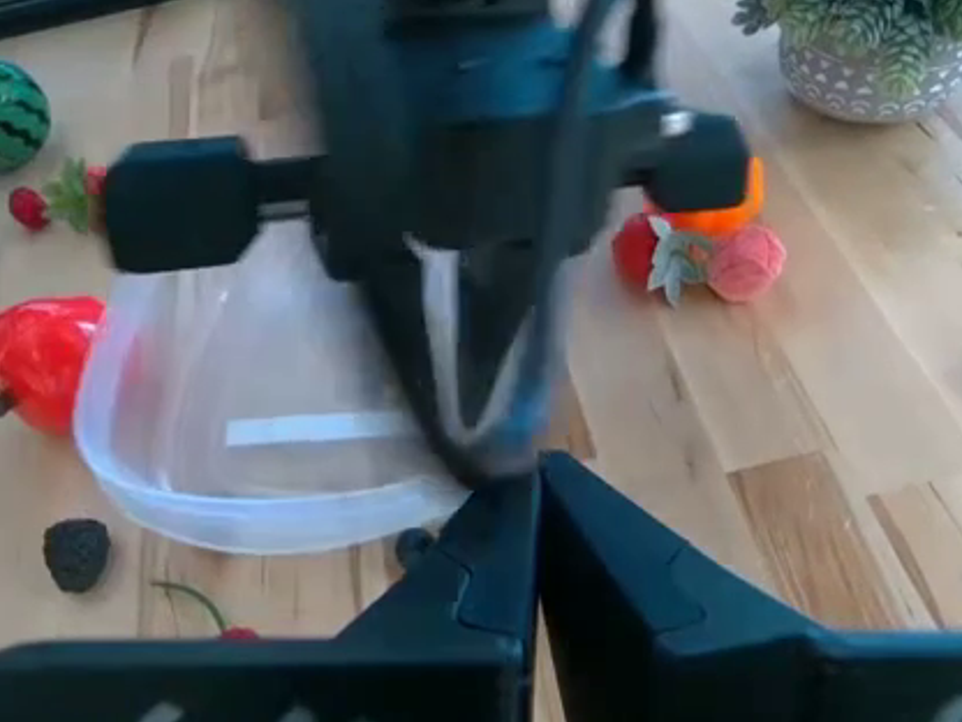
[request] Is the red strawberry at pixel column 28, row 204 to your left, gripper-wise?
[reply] yes
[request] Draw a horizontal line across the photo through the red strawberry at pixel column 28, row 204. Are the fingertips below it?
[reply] yes
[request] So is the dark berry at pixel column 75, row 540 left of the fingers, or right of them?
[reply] left
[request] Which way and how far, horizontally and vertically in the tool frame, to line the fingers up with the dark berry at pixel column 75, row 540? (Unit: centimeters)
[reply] 16.2 left, 10.9 down
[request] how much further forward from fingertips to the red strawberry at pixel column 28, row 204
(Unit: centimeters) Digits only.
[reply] 32.8
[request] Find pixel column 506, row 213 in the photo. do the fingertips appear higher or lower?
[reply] lower
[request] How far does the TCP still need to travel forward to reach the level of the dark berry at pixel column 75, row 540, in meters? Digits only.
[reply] 0.144
